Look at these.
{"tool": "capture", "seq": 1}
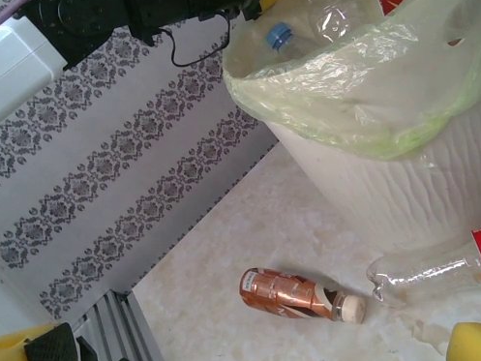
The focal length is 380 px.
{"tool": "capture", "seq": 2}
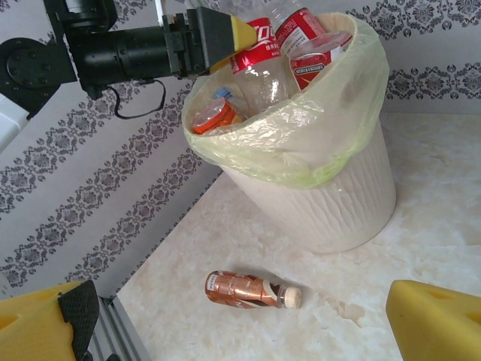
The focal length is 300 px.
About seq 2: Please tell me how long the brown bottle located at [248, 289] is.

~0.168 m

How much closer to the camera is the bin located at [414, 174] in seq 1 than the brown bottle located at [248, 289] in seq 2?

0.119 m

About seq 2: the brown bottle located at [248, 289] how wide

~0.050 m

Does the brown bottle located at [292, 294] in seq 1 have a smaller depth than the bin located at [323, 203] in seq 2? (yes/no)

No

